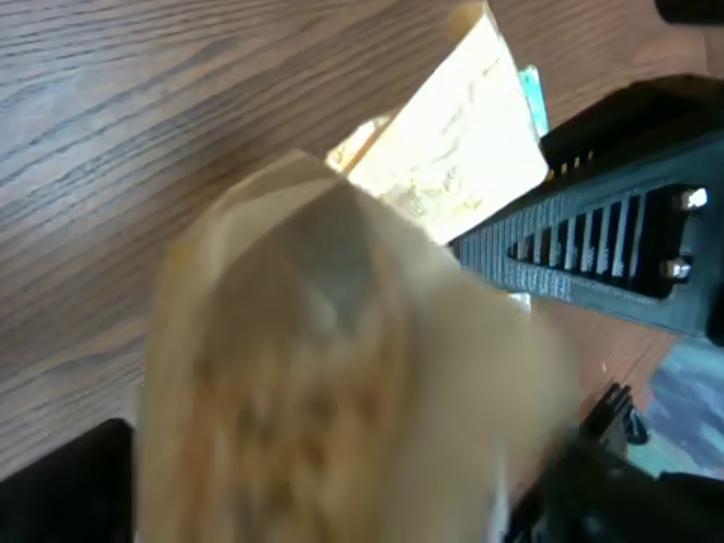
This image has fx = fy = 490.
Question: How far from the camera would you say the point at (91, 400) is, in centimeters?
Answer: 24.3 cm

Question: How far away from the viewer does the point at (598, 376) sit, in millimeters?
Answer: 593 mm

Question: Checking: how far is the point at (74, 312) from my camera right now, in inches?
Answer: 9.3 in

